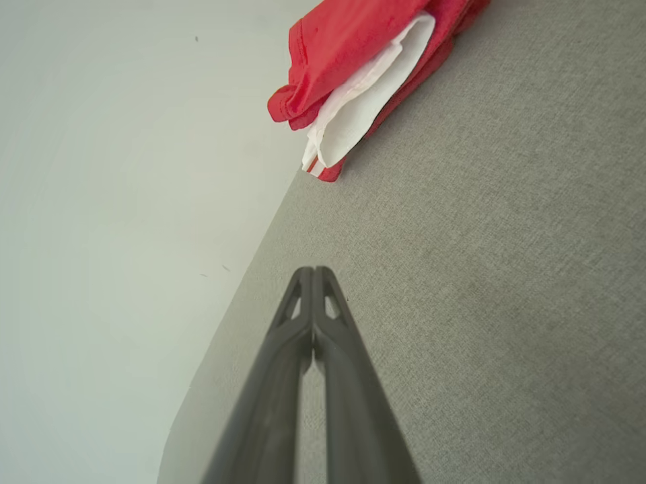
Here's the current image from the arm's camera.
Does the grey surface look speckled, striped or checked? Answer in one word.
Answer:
Speckled
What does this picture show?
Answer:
A closed grey gripper points across a grey surface toward a folded red and white cloth, with a pale wall-like area on the left.
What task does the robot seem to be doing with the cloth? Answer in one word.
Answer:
Folding
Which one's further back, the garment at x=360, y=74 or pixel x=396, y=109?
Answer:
It would be pixel x=396, y=109.
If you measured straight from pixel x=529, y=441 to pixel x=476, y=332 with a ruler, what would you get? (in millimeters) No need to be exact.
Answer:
That's roughly 49 millimetres.
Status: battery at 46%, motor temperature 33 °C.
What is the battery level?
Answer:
The battery is at 46%.
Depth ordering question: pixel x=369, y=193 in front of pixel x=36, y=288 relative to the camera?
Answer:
Yes
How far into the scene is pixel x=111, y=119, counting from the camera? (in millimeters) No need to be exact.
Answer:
Its depth is about 553 millimetres.
